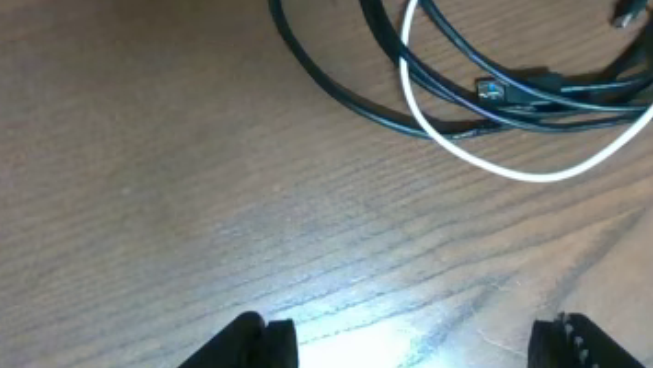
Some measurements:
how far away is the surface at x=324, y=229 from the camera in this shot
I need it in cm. 26 centimeters
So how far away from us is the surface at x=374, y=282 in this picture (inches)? 10 inches
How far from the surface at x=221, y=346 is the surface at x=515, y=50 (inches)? 9 inches
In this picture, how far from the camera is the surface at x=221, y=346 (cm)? 8 centimeters
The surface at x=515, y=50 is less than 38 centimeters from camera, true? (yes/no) yes
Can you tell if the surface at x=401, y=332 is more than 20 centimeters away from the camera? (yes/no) yes
